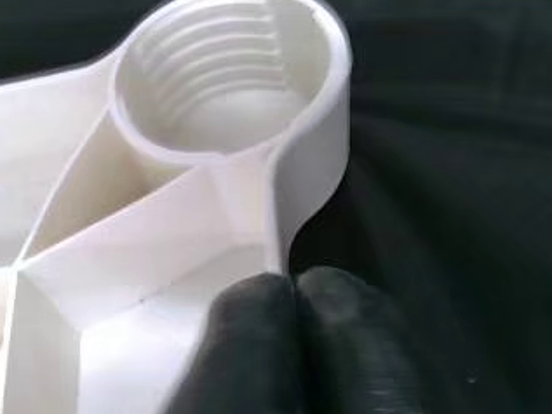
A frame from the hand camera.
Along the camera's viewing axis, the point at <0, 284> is 154 millimeters out.
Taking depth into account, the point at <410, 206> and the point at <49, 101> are 97 millimeters apart.
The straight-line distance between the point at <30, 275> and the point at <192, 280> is 36 millimeters.
